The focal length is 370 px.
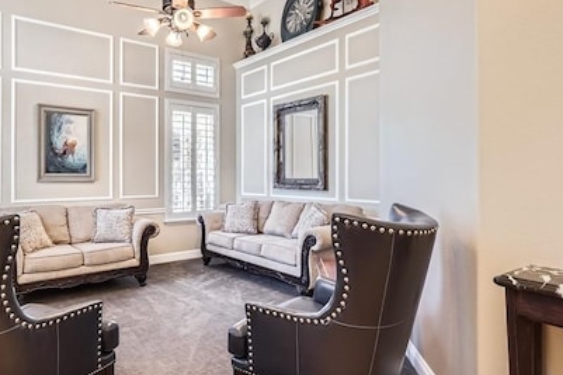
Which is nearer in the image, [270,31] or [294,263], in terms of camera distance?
[294,263]

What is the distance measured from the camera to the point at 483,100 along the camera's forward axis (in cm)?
194

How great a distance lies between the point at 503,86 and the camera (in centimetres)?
190

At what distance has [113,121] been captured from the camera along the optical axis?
4.95 meters

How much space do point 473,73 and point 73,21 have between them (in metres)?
4.80

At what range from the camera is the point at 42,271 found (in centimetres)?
367

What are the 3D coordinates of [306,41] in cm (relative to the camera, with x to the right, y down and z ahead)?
(30, -203, 526)

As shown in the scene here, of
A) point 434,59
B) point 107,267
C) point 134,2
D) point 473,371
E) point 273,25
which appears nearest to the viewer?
point 473,371

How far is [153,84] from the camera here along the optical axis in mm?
5350

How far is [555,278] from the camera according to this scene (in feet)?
5.46

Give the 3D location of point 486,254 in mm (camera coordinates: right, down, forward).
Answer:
(925, 309, 1975)

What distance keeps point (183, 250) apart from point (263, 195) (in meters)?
1.53

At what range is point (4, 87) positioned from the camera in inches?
158

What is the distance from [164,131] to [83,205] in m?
1.66

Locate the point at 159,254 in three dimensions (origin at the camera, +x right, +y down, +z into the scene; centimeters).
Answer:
(-187, 101, 543)

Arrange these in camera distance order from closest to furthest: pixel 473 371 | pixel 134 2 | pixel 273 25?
pixel 473 371 < pixel 134 2 < pixel 273 25

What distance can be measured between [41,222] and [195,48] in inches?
138

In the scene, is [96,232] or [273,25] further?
[273,25]

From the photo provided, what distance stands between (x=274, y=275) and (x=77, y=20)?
4233mm

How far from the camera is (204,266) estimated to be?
17.7 ft

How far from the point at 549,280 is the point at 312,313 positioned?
0.95m

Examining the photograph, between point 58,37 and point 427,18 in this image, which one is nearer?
point 427,18

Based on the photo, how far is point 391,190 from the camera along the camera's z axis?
3557 mm
